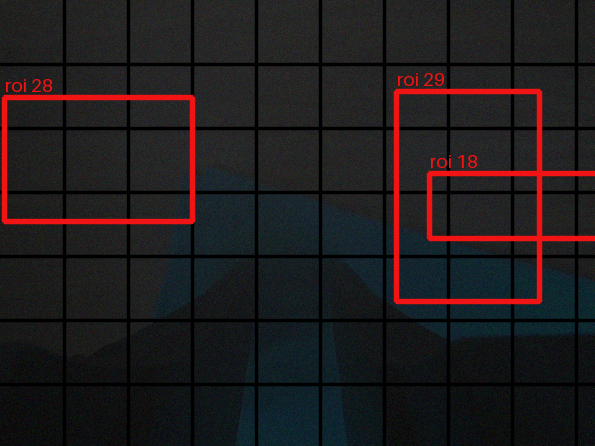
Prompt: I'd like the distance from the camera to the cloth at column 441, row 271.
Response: 15.5cm.

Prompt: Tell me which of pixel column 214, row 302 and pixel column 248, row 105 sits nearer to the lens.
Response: Pixel column 214, row 302.

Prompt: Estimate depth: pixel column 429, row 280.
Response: 15.6cm.

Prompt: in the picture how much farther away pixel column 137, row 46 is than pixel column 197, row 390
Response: 5.8cm.

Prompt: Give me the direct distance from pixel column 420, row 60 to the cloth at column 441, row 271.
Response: 7.8cm.

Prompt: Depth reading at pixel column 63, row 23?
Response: 13.4cm.

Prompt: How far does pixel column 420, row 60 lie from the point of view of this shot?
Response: 14.1cm.

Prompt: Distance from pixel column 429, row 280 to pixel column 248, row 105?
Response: 9.4cm.

